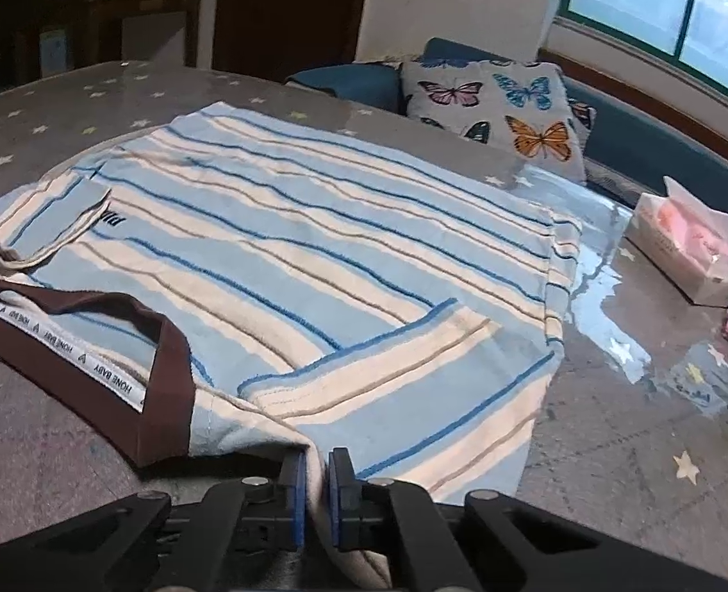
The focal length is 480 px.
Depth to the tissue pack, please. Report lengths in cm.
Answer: Estimated at 37.2 cm.
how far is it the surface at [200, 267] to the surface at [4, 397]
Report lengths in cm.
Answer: About 12.9 cm, straight-line.
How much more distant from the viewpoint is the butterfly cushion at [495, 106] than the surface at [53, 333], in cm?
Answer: It's 124.6 cm deeper.
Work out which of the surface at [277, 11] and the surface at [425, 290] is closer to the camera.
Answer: That would be the surface at [425, 290].
